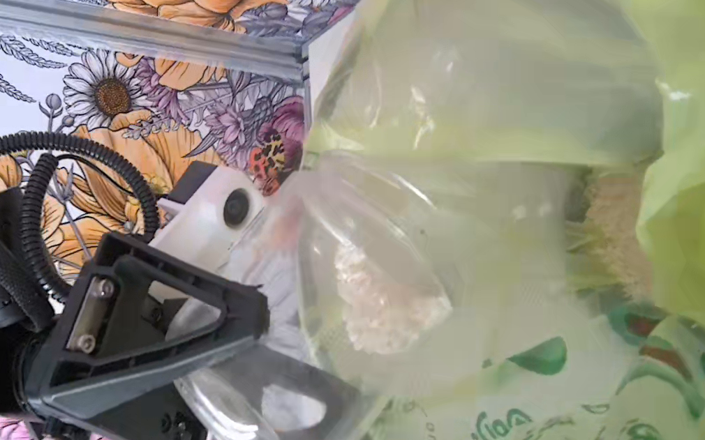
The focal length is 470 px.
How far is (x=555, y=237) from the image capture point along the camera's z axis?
1.373 ft

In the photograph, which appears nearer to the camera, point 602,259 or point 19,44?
point 602,259

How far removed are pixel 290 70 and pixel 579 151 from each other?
23.01 inches

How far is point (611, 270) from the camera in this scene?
0.387m

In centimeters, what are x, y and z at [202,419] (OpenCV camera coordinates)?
(-5.3, 6.5, 15.8)

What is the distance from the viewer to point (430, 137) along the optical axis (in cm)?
28.7

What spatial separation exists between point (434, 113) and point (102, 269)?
19.1 cm

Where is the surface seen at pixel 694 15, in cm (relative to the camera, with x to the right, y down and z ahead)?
(8.8, -5.1, 15.0)

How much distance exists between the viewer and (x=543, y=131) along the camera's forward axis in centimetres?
27.6

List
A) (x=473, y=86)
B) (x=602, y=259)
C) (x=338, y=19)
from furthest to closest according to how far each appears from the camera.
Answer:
(x=338, y=19) → (x=602, y=259) → (x=473, y=86)

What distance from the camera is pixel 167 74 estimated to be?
659 millimetres

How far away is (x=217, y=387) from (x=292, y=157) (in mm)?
649

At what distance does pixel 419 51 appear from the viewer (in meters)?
0.243

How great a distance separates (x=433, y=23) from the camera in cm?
22.8

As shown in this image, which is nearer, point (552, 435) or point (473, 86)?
point (552, 435)

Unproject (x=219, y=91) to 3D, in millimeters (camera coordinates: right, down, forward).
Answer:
(-212, -190, 712)

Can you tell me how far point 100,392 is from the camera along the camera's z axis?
0.152m

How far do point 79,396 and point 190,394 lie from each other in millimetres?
41

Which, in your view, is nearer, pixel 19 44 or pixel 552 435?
pixel 552 435

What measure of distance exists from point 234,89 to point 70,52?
9.88 inches

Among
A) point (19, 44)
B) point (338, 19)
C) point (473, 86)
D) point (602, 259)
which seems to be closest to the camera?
point (473, 86)

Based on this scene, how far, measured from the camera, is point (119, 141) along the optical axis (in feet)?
1.994

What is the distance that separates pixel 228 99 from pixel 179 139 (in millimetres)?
107
